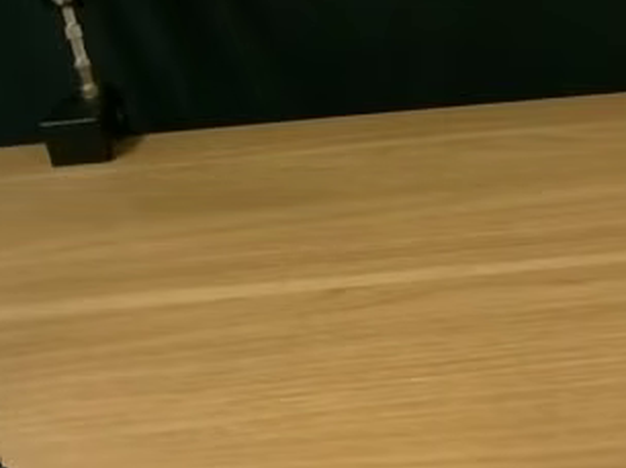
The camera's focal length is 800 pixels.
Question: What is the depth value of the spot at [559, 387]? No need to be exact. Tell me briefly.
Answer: Roughly 33 centimetres.

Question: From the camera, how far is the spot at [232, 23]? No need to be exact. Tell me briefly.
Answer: 71 centimetres, roughly.

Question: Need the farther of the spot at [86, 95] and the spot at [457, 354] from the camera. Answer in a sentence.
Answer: The farther one is the spot at [86, 95].

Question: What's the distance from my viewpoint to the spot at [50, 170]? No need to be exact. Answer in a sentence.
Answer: The camera is 60 centimetres from the spot at [50, 170].

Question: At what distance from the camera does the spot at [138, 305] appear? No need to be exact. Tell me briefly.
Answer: Maybe 43 centimetres.

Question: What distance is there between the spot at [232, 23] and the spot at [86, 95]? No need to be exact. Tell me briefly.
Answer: Looks like 15 centimetres.

